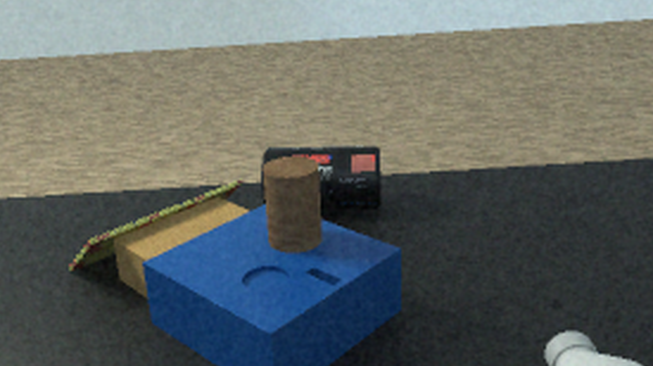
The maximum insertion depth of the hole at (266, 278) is 4 millimeters.
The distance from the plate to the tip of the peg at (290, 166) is 63 millimeters.
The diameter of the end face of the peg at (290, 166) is 43 millimeters.
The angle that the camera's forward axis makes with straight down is 67°.
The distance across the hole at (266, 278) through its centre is 34 millimeters.
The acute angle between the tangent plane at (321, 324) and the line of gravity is 0°.
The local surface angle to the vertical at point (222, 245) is 90°.
